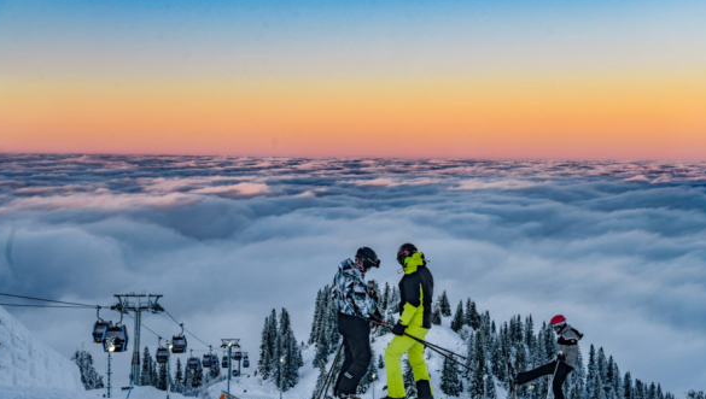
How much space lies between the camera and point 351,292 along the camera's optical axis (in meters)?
10.2

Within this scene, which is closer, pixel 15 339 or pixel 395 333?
pixel 395 333

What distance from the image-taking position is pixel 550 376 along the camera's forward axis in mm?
11945

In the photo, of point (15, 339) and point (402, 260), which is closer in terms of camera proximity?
point (402, 260)

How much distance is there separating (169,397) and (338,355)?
75.3ft

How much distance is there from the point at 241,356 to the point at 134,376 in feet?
127

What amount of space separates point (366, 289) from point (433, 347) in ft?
7.24

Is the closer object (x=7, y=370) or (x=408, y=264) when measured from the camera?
(x=408, y=264)

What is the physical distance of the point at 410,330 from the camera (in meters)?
9.95

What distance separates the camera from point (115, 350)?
32034mm

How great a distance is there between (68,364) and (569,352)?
2257 centimetres

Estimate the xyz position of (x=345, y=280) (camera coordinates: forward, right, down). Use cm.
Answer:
(1024, -13, 146)

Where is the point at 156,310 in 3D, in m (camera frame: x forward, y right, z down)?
(40.79, -14.05, 7.97)

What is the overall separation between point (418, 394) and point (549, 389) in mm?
2968

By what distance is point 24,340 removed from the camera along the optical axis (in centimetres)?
2034

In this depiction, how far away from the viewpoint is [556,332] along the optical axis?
35.6ft

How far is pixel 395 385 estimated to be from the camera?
10128 millimetres

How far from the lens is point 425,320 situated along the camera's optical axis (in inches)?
393

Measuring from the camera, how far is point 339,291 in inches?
403

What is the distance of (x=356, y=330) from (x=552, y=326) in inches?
149

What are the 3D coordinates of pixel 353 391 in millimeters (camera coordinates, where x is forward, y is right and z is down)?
(10299, 2, 3484)
